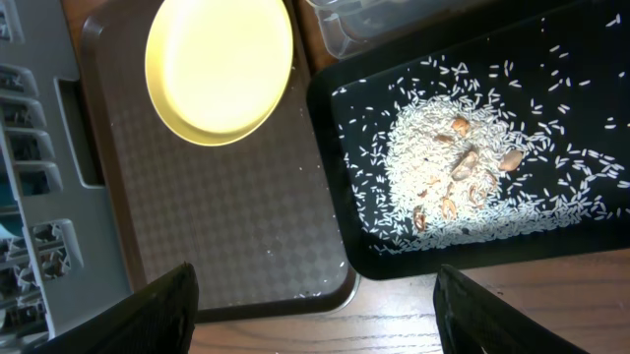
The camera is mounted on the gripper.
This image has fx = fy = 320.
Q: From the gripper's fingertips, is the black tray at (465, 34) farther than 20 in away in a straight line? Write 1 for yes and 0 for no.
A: 0
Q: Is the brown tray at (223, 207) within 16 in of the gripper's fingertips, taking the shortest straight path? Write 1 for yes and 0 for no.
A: 1
